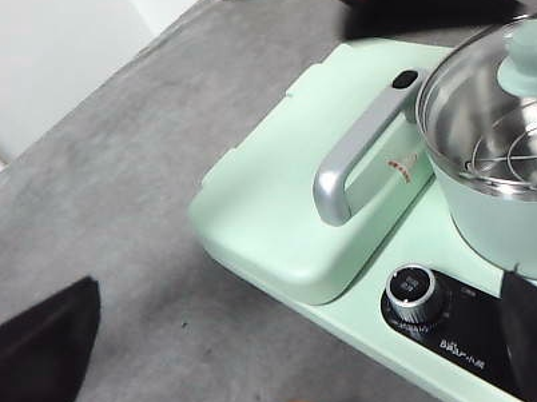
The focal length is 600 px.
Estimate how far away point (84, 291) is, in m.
0.12
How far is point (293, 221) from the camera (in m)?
0.46
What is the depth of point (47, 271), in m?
0.68
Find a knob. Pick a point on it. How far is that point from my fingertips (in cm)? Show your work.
Where the fingertips would meet: at (303, 294), depth ≈ 12.3 cm
Knob: at (414, 291), depth ≈ 38.6 cm
Ahead = object depth − fingertip depth = 38.6 − 12.3 = 26.3 cm
Right of the fingertips ≈ 7.3 cm
Down from the fingertips ≈ 6.1 cm
Total distance = √(ahead² + right² + down²) = √(26.3² + 7.3² + 6.1²) = 28.0 cm
